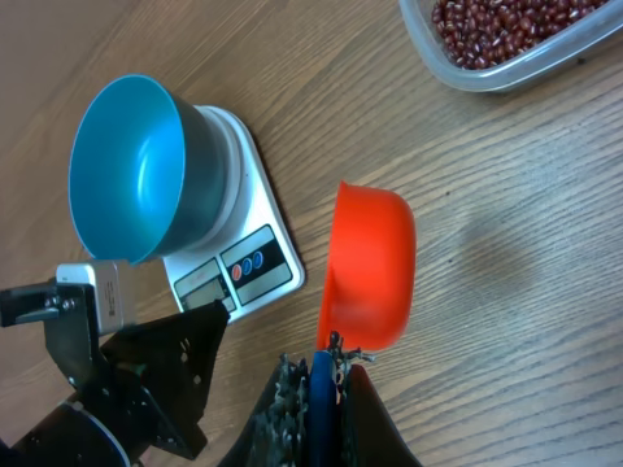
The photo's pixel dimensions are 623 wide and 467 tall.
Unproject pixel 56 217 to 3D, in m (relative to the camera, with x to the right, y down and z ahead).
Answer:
(-0.368, -0.023, 0.627)

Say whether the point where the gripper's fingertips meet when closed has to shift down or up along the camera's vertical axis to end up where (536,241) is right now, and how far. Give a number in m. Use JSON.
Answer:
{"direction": "up", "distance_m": 0.029}

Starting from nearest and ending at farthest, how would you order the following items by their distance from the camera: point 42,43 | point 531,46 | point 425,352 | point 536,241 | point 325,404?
point 325,404, point 531,46, point 536,241, point 425,352, point 42,43

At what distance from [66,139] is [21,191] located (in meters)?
0.145

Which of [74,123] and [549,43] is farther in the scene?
[74,123]

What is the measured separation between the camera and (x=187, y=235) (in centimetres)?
36.4

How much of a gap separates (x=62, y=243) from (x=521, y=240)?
0.597 meters

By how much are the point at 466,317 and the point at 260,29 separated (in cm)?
34.0

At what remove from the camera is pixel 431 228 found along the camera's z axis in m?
0.321

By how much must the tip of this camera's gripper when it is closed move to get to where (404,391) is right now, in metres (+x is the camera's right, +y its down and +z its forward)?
(0.068, 0.089, 0.232)

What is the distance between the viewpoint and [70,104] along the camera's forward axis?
0.623 m

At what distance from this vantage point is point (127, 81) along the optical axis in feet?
1.212

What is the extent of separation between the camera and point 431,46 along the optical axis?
25.7cm

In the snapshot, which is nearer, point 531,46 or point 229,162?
point 531,46

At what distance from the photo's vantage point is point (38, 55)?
587 mm

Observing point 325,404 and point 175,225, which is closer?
point 325,404

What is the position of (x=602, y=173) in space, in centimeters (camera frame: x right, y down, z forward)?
(18.8, -3.9, 26.0)

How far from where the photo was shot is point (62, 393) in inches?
23.35

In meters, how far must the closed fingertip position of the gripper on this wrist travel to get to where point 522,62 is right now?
0.214

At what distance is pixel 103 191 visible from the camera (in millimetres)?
432

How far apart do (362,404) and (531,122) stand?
279 mm

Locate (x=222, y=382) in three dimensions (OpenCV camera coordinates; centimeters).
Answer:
(-8.9, 15.1, 43.3)

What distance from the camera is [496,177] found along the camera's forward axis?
29.7 centimetres

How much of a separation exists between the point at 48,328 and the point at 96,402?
0.052 m

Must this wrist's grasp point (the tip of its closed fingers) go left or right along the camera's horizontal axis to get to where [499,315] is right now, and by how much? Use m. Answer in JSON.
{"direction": "right", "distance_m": 0.128}

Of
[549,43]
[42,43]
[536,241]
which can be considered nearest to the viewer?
[549,43]

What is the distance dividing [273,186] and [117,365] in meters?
0.212
